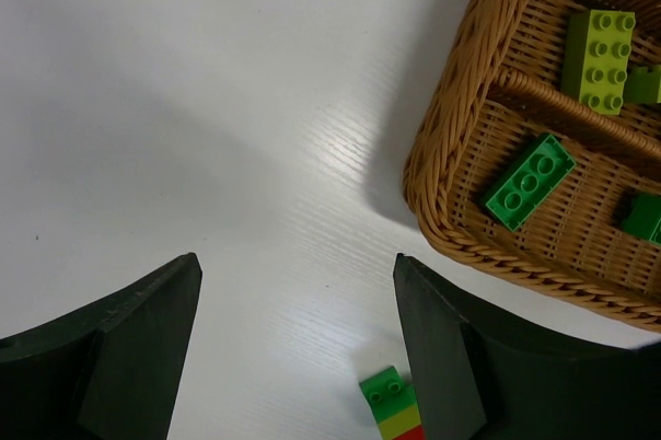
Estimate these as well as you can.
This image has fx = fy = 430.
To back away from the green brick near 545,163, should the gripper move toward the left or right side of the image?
left

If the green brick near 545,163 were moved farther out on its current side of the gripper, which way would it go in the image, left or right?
right

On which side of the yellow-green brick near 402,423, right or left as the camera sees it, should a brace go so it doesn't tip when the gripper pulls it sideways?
left

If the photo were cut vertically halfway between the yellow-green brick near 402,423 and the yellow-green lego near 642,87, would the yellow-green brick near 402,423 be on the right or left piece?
left

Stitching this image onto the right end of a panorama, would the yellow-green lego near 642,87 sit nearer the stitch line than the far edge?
no

